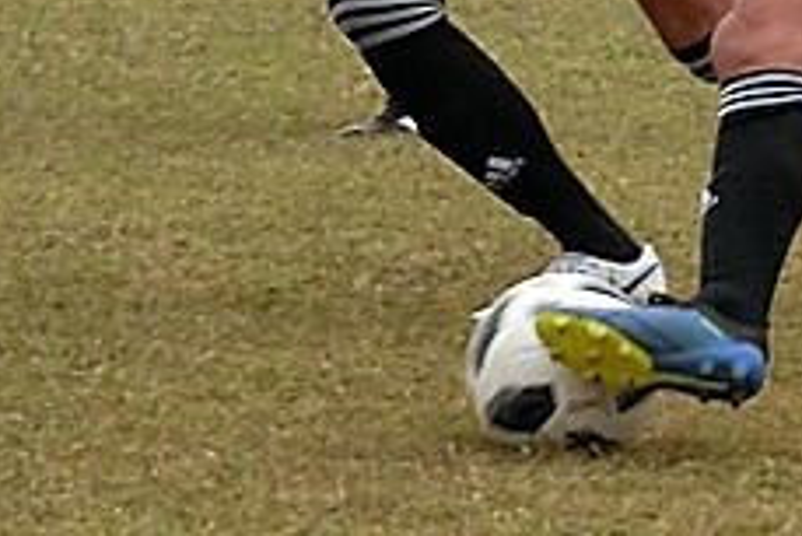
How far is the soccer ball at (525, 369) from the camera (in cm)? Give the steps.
Edge pixels: (471, 402), (648, 402)
Physical size ≈ 21.8 cm
Size in pixels = 648 − 471 = 177 px
Focal length ≈ 7530 px
Distance from the camera = focal length × physical size / size in pixels = 7530 × 21.8 / 177 = 927.4 cm
